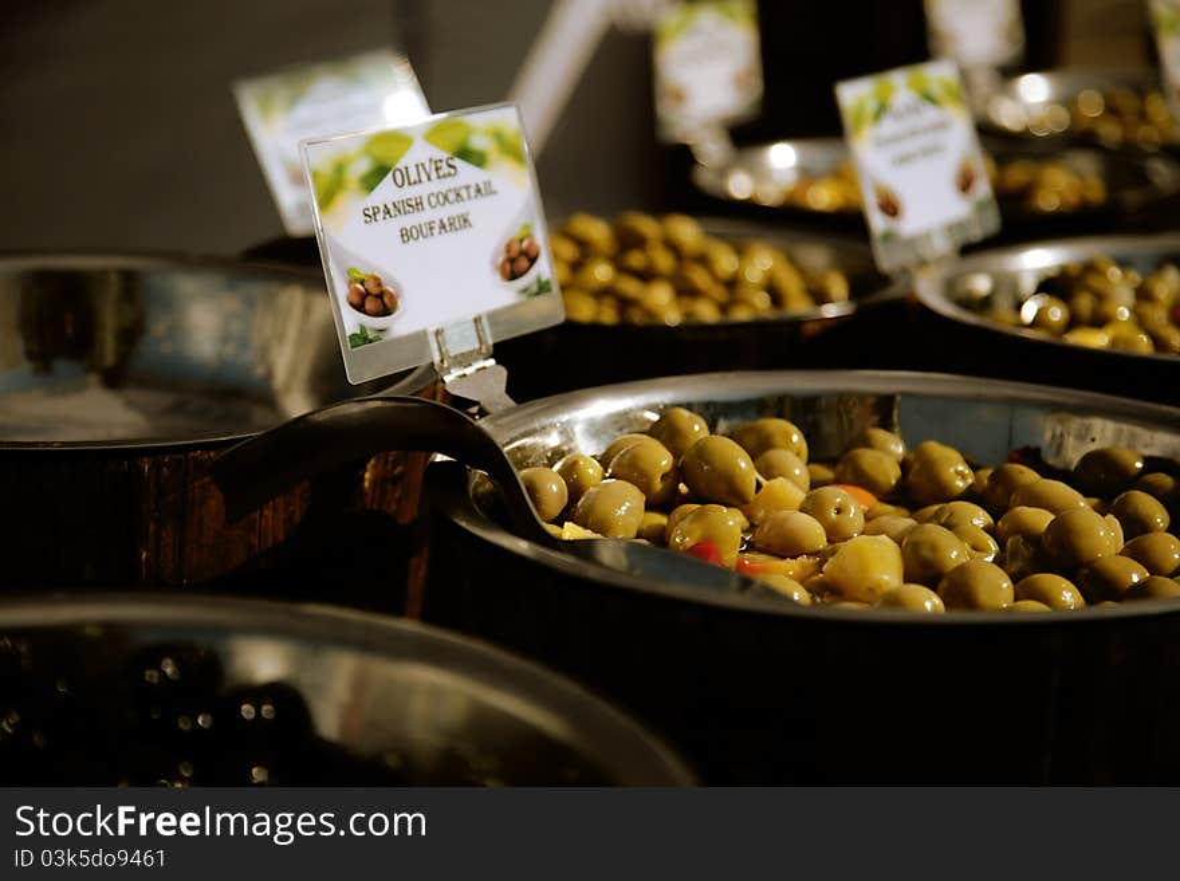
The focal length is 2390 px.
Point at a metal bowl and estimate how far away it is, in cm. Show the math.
Location: (710, 339)
Endpoints: (512, 376), (903, 283)
Span in the image = sqrt((903 - 512)^2 + (376 - 283)^2) = 402 px
Physical span: about 17.0 cm
Depth = focal length * physical span / span in the image = 2390 * 17.0 / 402 = 101.1 cm
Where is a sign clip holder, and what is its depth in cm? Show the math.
Location: (471, 364)
Endpoints: (445, 325), (500, 409)
Span in the image = sqrt((500 - 445)^2 + (409 - 325)^2) = 100 px
Physical span: about 3.7 cm
Depth = focal length * physical span / span in the image = 2390 * 3.7 / 100 = 88.4 cm
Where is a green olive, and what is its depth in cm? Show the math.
Location: (1078, 538)
Endpoints: (1041, 545), (1114, 533)
Span in the image = sqrt((1114 - 1041)^2 + (545 - 533)^2) = 74 px
Physical span: about 2.6 cm
Depth = focal length * physical span / span in the image = 2390 * 2.6 / 74 = 84.0 cm
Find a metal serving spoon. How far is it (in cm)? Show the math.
Location: (432, 436)
Endpoints: (231, 448), (762, 589)
Span in the image = sqrt((762 - 231)^2 + (589 - 448)^2) = 549 px
Physical span: about 17.4 cm
Depth = focal length * physical span / span in the image = 2390 * 17.4 / 549 = 75.7 cm
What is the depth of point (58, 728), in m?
0.658
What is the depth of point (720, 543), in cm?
81.9
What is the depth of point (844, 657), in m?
0.688
